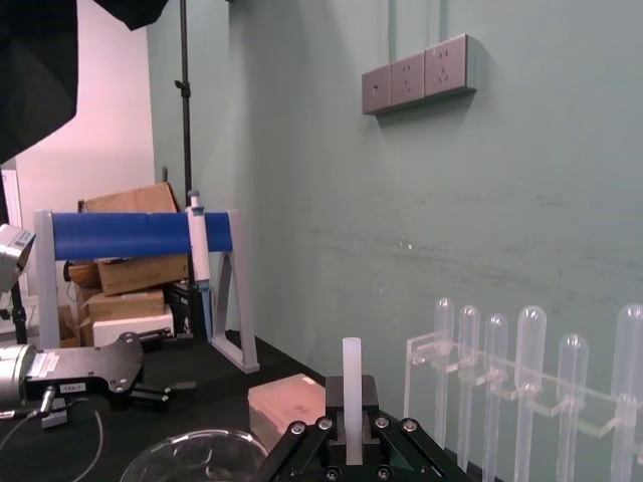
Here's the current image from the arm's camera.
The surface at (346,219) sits 100.1 cm from the camera.
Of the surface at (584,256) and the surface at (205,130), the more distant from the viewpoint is the surface at (205,130).
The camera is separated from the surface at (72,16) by 110.1 cm.
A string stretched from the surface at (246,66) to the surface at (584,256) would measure 120.5 cm.
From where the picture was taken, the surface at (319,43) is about 102.5 cm away.
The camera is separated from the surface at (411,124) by 80.9 cm.
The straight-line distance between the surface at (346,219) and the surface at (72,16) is 96.1 cm.
